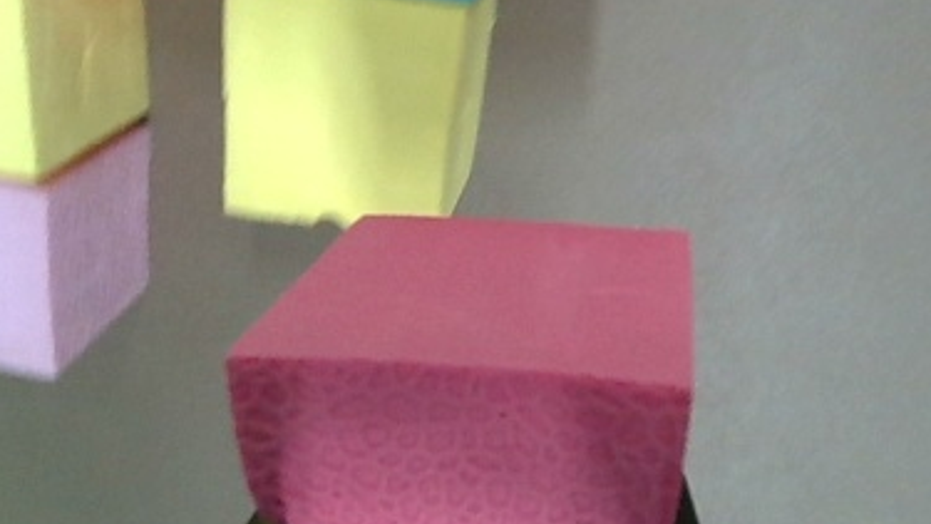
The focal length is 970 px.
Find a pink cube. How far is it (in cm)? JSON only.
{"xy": [463, 398], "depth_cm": 12.1}
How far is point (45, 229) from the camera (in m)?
0.257
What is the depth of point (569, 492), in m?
0.124
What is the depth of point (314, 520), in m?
0.130
